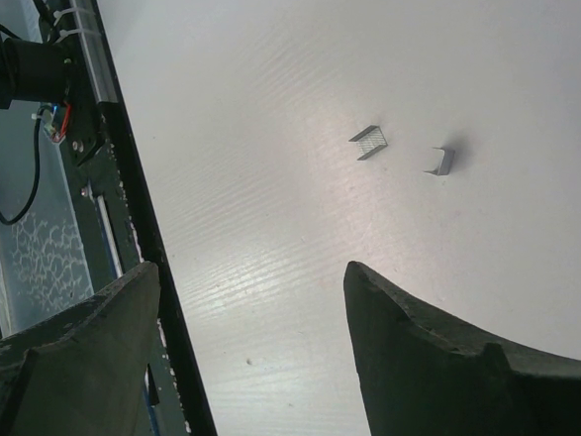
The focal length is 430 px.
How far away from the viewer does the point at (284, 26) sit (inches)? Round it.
11 in
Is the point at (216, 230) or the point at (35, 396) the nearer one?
The point at (35, 396)
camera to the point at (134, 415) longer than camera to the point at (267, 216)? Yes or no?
No
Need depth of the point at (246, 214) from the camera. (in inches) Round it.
12 in
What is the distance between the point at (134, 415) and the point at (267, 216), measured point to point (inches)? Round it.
8 in
